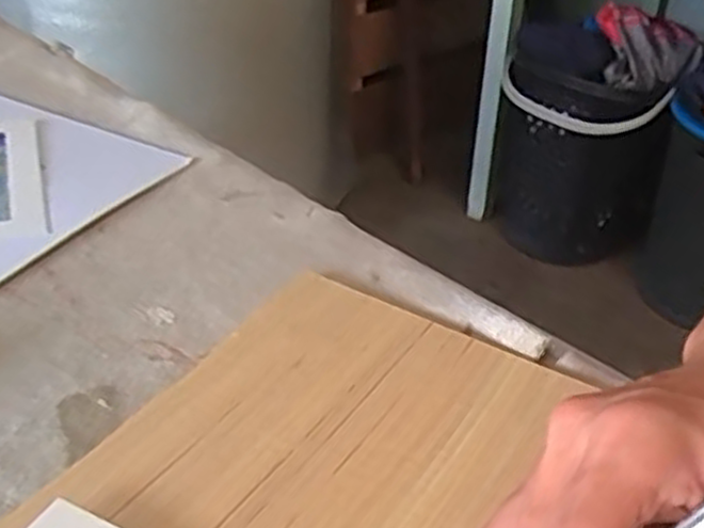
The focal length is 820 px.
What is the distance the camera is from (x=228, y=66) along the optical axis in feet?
5.16

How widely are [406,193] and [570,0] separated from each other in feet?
2.30

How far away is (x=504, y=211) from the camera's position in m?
1.91

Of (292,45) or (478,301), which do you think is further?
(292,45)

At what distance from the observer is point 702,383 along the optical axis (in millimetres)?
215

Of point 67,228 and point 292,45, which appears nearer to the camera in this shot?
point 67,228

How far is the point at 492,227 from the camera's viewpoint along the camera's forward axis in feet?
6.22

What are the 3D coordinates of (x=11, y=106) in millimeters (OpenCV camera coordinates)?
(-190, -87, 504)

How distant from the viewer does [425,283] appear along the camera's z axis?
37.4cm

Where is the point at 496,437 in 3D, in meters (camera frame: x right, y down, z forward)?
(0.053, 0.064, 0.293)

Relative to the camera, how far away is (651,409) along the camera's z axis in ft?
0.64

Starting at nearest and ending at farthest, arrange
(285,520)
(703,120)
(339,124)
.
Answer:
(285,520)
(703,120)
(339,124)

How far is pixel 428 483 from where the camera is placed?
276 millimetres

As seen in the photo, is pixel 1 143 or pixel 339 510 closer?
pixel 339 510

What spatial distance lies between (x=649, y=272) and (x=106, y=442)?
152.9 cm

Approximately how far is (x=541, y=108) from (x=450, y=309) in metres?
1.41

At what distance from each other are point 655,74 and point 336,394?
147.0cm

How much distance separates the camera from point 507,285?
182.3 centimetres

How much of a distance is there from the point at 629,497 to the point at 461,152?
79.34 inches

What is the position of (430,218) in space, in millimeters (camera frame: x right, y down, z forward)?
(200, -113, 2066)

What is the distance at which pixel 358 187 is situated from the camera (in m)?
2.00

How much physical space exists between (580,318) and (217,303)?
1.48 metres

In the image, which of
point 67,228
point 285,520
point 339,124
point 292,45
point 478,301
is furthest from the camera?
point 339,124
